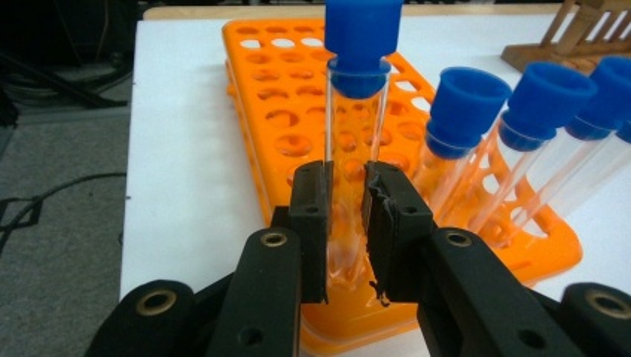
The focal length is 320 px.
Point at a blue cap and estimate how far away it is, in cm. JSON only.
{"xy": [472, 92], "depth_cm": 7.8}
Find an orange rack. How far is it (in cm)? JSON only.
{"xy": [279, 55], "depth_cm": 22.2}
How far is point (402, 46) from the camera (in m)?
0.371
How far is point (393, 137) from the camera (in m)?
0.171
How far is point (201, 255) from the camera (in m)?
0.167
